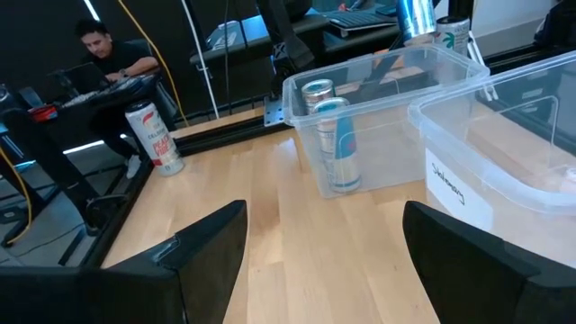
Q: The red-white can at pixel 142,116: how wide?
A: About 5.8 cm
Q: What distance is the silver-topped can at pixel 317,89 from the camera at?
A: About 46.1 cm
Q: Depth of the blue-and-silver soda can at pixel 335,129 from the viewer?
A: About 37.5 cm
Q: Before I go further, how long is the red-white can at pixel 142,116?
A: About 15.9 cm
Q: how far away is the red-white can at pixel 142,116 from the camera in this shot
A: About 55.9 cm
